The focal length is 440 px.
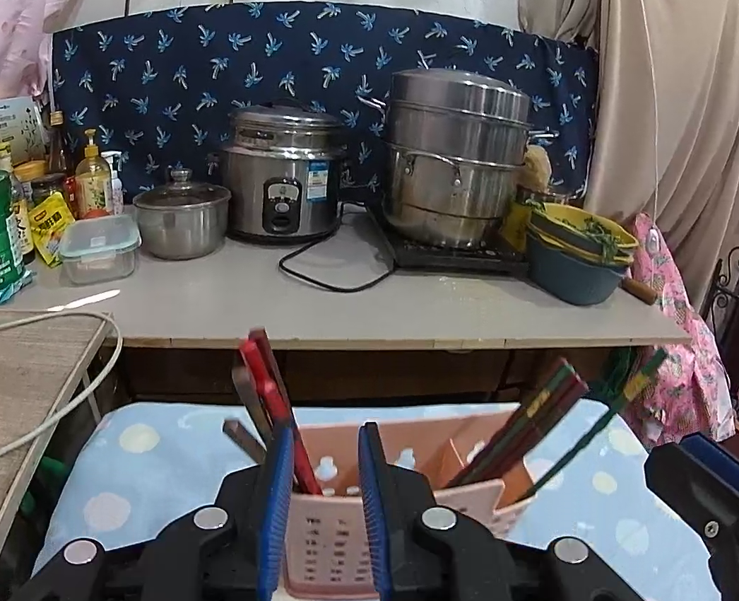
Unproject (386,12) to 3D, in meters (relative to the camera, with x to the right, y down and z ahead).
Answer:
(0.058, -0.694, 0.882)

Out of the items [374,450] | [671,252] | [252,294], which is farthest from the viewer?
[671,252]

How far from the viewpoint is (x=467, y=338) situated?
622 mm

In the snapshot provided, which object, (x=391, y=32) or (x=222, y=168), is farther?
(x=391, y=32)

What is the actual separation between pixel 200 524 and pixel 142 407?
0.464 meters

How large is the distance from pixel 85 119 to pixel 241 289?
720 mm

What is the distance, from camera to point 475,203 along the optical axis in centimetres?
76.2

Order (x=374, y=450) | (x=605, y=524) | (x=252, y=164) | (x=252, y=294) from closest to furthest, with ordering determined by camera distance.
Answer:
(x=374, y=450), (x=605, y=524), (x=252, y=294), (x=252, y=164)

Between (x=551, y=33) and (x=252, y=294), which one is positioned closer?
(x=252, y=294)

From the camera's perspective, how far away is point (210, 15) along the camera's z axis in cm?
81.2

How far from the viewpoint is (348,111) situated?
3.260ft

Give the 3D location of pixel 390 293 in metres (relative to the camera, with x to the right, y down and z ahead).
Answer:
(0.035, -0.012, 0.720)

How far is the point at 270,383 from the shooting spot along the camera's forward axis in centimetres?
17.7

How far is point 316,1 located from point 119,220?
0.674 m

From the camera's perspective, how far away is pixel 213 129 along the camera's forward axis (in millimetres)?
967

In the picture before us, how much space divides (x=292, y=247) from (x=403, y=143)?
0.973 ft

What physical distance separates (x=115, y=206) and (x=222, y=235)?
31.3cm

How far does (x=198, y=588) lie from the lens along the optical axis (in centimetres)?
5.4

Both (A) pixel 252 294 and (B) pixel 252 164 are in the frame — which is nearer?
(A) pixel 252 294

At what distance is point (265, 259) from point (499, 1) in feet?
3.341

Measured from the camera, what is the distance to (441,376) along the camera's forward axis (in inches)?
30.88

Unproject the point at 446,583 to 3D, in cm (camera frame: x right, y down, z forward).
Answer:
(1.4, 4.8, 6.3)

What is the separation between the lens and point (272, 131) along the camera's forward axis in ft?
2.421
